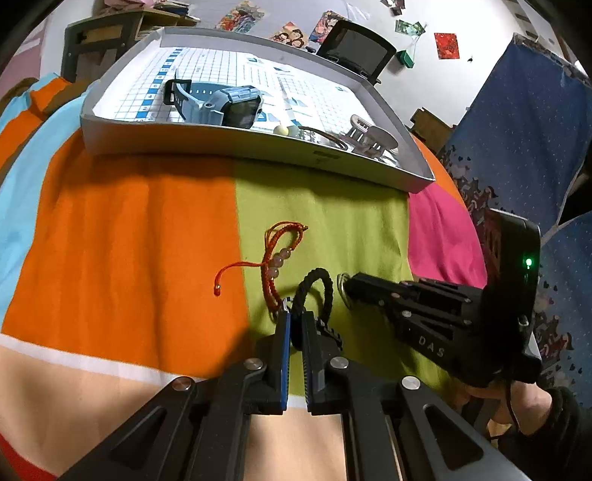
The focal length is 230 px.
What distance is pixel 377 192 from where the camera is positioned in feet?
0.778

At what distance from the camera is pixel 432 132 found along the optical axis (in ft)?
4.114

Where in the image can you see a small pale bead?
(280, 130)

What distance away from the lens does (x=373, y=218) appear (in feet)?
0.741

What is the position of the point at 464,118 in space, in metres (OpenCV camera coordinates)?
(0.938, -0.711, 0.915)

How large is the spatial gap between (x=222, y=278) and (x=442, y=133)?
1608 mm

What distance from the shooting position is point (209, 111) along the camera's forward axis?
0.124 meters

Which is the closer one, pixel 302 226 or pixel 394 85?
pixel 302 226

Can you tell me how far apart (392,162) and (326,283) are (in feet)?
0.629

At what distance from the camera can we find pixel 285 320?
0.106 metres

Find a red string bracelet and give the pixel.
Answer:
(277, 260)

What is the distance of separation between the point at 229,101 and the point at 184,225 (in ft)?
0.278

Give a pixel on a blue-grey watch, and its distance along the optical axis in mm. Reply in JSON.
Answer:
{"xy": [223, 103], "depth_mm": 125}

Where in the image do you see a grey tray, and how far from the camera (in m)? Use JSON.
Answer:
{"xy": [238, 143], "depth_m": 0.143}

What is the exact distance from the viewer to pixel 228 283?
13.4 cm

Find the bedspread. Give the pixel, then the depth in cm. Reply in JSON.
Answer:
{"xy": [336, 207], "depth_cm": 20.7}

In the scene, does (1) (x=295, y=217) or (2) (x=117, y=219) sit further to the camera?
(1) (x=295, y=217)

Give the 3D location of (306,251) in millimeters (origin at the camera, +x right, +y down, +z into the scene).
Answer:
(8, 9, 175)

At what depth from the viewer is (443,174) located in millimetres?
414

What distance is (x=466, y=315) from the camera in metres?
0.130

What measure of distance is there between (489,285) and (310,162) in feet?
0.541

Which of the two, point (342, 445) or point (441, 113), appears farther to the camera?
point (441, 113)
